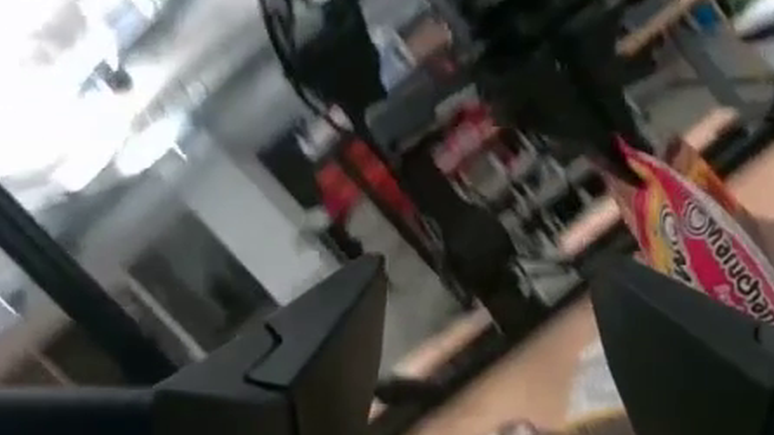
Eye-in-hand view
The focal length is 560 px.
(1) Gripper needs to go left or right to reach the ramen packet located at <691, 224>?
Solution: right
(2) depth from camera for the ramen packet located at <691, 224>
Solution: roughly 20.8 cm
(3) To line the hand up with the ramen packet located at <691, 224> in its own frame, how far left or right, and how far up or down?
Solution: right 8.6 cm, then down 3.3 cm
